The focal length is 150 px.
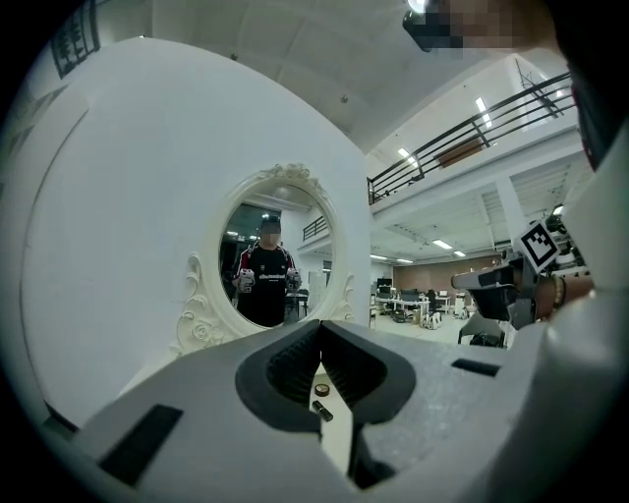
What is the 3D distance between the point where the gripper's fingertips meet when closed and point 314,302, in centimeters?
51.0

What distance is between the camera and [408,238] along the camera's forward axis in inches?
142.60

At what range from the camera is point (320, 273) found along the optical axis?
62.7cm

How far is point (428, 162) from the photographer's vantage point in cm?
214.2

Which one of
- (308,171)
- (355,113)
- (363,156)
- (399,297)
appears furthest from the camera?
(399,297)

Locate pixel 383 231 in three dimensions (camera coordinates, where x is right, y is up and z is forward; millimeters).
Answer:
(1624, 424, 3369)

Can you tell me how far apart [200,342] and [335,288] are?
0.513 metres

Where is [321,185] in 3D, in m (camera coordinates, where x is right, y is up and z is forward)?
(0.026, 0.293, 0.647)

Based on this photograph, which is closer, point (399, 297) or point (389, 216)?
point (389, 216)

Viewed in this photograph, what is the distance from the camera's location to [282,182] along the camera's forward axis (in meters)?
0.567

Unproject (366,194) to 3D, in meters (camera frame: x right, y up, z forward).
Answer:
(0.307, 0.338, 0.855)

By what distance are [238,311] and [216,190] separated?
0.421 metres

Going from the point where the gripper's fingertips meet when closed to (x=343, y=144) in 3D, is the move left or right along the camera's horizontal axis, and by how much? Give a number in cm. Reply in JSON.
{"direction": "right", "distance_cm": 16.8}

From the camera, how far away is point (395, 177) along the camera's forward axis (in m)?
3.012

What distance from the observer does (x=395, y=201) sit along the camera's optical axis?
2.549 metres

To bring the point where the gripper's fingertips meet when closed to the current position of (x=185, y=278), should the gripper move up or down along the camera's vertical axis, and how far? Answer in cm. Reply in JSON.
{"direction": "down", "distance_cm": 3.6}

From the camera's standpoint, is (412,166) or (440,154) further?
(412,166)

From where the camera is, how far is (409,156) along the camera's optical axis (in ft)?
8.109

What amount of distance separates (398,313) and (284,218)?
17.742 ft

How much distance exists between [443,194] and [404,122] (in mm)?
2379

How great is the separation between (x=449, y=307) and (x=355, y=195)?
6.546m

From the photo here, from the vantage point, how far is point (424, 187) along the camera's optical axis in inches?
79.09

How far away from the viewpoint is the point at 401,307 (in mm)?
4700

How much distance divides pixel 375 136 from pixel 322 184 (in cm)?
414.0

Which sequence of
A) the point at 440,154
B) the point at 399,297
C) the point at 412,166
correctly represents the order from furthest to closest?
1. the point at 399,297
2. the point at 412,166
3. the point at 440,154

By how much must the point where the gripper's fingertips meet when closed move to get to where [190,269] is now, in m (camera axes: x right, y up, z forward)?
(-0.389, -0.010, 0.258)

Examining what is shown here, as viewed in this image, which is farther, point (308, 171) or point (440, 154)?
point (440, 154)
